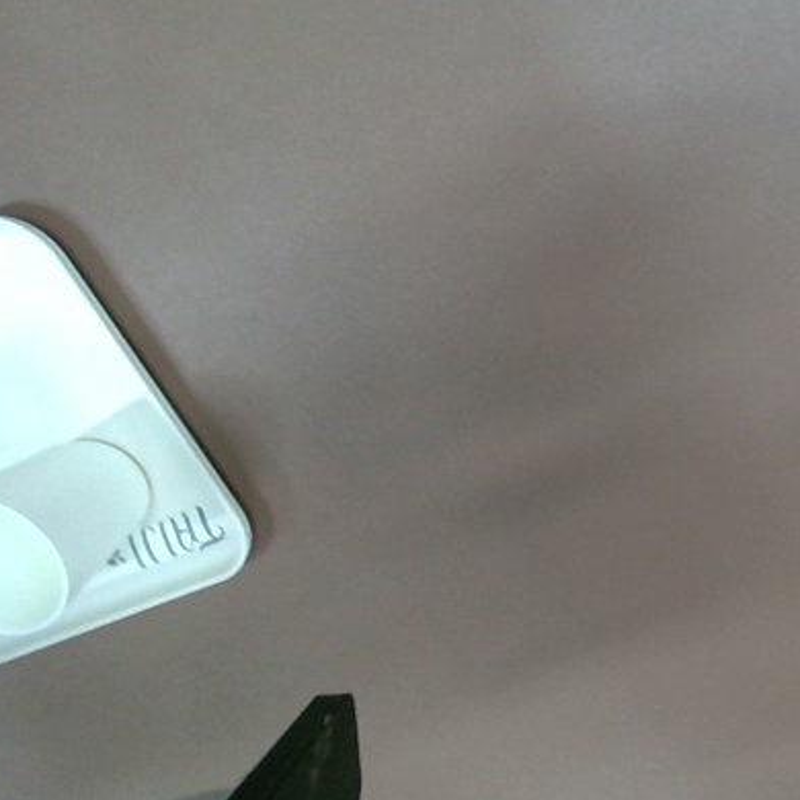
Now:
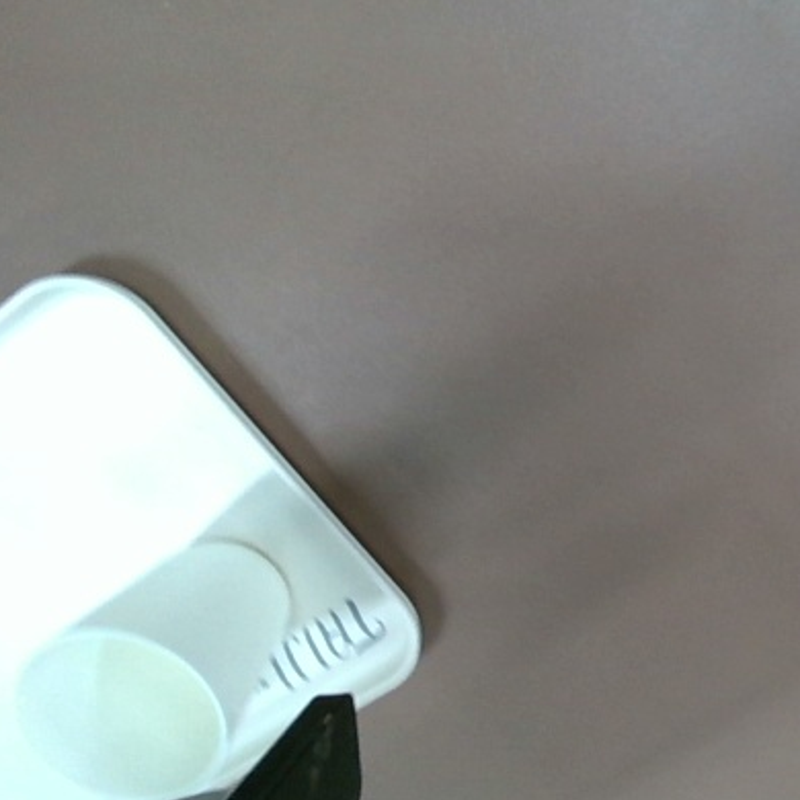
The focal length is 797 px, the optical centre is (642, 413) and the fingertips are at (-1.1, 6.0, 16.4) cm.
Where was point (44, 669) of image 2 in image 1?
out of view
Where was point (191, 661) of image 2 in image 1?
[49, 533]
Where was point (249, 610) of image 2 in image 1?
[111, 501]
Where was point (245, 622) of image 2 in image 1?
[106, 510]
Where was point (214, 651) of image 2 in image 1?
[73, 528]
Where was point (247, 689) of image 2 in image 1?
[101, 562]
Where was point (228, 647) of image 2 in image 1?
[87, 527]
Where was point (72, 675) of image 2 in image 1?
out of view
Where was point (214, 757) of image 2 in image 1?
[56, 608]
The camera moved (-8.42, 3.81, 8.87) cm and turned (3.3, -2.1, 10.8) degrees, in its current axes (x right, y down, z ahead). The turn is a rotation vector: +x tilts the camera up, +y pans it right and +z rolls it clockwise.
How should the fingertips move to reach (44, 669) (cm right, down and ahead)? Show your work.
Same point in image 1: out of view, so can't triangulate
Depth ~ 27.8 cm
Right of the camera ~ -21.2 cm
Down from the camera ~ 9.1 cm
From the fingertips = (right, down, depth) - fingertips = (-21.2, 9.1, 27.8) - (-1.1, 6.0, 16.4) = (-20.1, 3.1, 11.4) cm
Between the fingers? no
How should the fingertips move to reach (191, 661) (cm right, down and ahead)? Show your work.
Same point in image 1: (49, 533)
Lens distortion: too large to triangulate
Depth ~ 27.4 cm
Right of the camera ~ -15.7 cm
Down from the camera ~ 8.6 cm
From the fingertips = (right, down, depth) - fingertips = (-15.7, 8.6, 27.4) - (-1.1, 6.0, 16.4) = (-14.6, 2.6, 11.0) cm
Between the fingers? no
